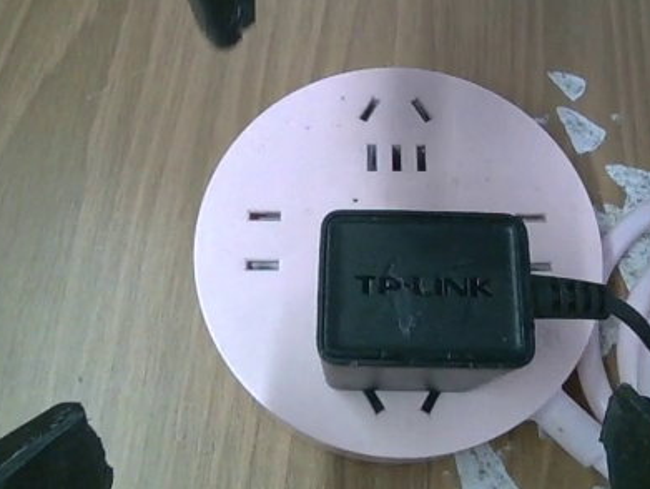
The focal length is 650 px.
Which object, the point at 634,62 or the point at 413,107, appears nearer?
the point at 413,107

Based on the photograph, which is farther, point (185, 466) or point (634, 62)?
point (634, 62)

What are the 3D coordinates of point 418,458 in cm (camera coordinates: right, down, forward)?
(2.0, 4.7, 14.3)

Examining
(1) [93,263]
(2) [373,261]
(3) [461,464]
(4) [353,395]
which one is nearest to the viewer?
(2) [373,261]

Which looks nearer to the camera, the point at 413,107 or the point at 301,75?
the point at 413,107

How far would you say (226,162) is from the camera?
16.7 cm

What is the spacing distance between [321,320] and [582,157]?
0.128 metres

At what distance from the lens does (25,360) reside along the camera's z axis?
0.595 feet

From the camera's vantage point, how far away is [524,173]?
16.4 cm

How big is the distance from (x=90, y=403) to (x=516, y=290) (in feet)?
0.403

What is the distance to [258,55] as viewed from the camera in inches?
8.32

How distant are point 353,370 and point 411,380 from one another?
0.77 inches

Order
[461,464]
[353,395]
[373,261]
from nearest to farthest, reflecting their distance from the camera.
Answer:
[373,261], [353,395], [461,464]

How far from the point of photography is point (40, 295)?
0.187 m

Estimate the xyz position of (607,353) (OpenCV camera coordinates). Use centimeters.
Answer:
(7.8, 3.0, 17.7)

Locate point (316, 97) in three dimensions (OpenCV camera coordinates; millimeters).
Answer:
(-2, -39, 172)

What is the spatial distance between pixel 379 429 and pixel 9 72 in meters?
0.165

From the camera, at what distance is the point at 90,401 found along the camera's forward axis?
0.177 m

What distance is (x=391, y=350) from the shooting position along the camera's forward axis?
0.103 metres

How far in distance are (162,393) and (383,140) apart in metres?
0.089

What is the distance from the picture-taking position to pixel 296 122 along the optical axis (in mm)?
170

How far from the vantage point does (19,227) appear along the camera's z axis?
194mm

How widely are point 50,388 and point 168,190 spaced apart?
0.208ft
